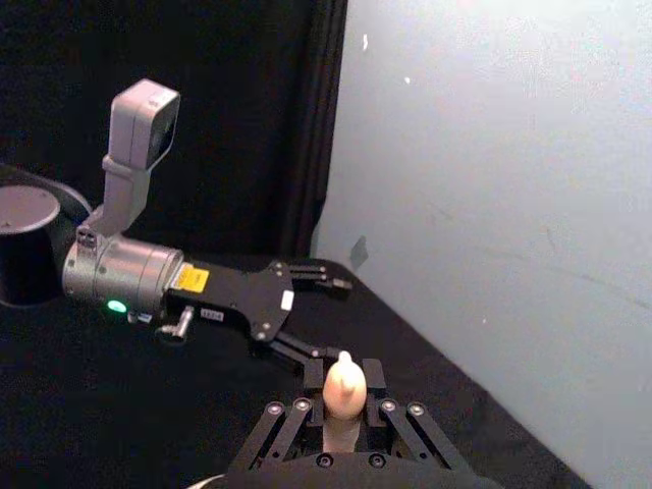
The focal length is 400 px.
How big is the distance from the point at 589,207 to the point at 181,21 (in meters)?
0.78

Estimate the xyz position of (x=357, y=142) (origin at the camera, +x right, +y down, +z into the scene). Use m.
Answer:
(0.068, -0.212, 0.828)

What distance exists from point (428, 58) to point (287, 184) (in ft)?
1.44

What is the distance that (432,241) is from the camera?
0.60 meters

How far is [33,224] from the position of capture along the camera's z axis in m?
0.29

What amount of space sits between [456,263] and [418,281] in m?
0.09

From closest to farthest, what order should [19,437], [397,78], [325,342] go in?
[19,437] < [325,342] < [397,78]

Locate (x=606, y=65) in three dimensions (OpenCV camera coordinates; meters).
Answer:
(0.266, -0.169, 0.375)

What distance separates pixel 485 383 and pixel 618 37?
0.39 m

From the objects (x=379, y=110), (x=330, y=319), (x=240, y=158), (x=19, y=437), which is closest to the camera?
(x=19, y=437)

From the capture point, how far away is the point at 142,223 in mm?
868

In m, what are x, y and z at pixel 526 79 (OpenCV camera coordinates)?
(0.231, -0.189, 0.456)

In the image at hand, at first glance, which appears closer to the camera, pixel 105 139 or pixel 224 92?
pixel 105 139

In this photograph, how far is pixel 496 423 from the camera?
426 millimetres

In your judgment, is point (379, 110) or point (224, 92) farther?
point (224, 92)

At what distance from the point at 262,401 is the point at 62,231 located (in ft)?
0.80

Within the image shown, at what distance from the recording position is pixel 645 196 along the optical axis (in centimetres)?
34.2

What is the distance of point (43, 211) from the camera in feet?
0.98

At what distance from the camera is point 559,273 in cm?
41.2

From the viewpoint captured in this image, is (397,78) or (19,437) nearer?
(19,437)

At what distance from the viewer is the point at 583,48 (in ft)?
1.30

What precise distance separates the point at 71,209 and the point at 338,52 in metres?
0.74

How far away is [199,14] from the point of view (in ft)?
2.59
